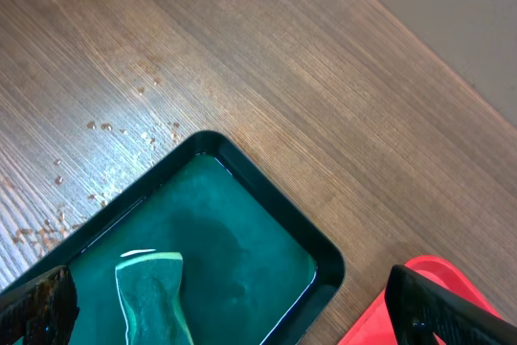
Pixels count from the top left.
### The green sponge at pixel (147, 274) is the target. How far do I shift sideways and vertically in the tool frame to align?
6.9 centimeters to the left, then 11.4 centimeters down

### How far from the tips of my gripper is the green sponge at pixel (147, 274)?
18.0 centimeters

